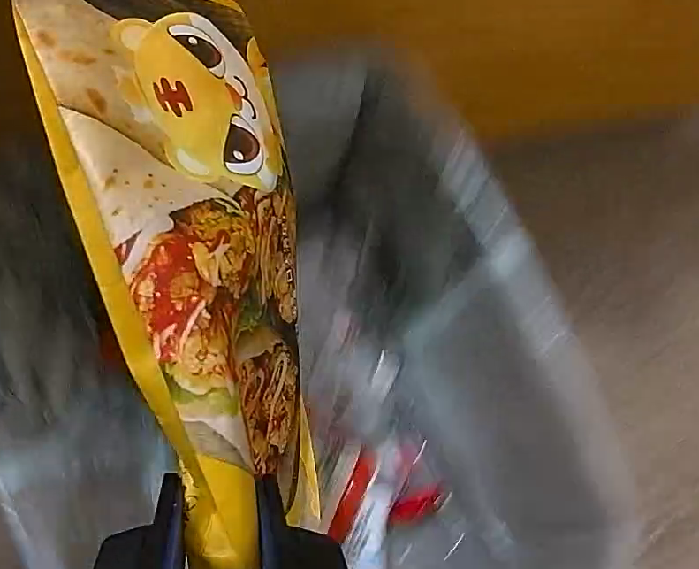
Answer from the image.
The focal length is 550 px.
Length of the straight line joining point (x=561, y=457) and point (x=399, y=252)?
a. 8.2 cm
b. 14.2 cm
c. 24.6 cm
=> b
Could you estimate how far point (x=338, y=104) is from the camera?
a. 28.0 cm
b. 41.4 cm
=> a
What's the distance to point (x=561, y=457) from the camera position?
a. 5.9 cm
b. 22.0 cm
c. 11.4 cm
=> b
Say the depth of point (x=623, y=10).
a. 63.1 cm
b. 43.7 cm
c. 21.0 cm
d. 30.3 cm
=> d
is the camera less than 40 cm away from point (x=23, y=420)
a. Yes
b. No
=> a
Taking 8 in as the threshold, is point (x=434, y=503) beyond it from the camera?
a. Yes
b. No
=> a
